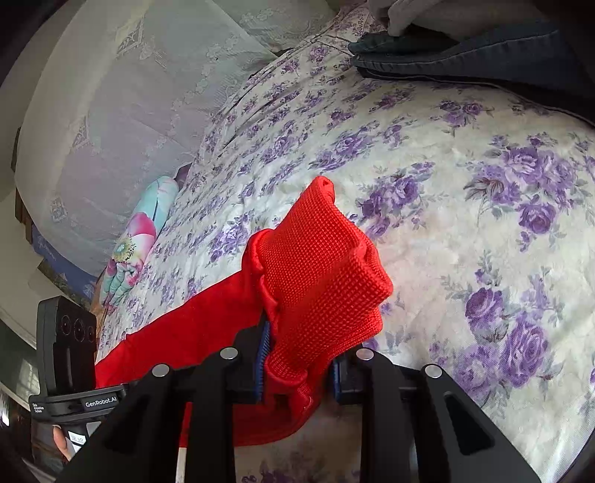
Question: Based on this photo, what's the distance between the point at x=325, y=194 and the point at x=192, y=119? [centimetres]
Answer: About 77.0 centimetres.

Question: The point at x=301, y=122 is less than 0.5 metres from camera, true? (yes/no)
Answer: Yes

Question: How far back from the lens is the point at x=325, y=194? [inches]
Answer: 3.7 inches, roughly.

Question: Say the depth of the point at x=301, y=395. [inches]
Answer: 3.1 inches.

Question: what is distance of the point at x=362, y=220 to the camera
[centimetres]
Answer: Looks like 13.1 centimetres.

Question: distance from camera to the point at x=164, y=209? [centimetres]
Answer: It's about 68.5 centimetres away.

